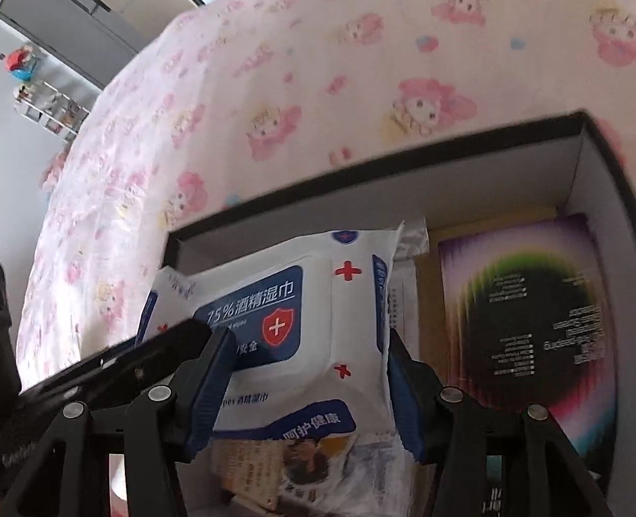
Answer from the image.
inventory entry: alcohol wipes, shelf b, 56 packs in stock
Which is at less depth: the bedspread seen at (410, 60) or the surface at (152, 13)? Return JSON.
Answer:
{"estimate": "bedspread seen at (410, 60)"}
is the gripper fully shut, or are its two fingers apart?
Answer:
the gripper is open, with its fingers apart on either side of the wipes packet.
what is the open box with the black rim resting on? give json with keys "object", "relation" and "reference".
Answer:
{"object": "open box", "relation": "on", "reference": "pink patterned cloth"}
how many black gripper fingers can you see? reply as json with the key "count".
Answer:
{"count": 2}
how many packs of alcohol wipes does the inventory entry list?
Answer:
the entry lists 56 packs of alcohol wipes.
